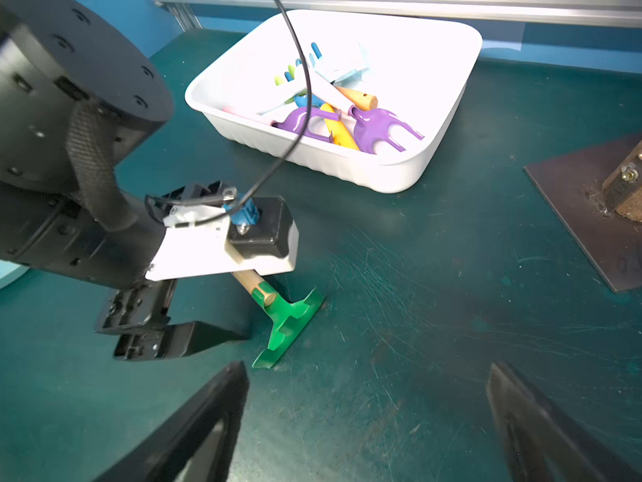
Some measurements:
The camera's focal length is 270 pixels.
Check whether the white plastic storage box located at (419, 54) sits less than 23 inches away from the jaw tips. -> yes
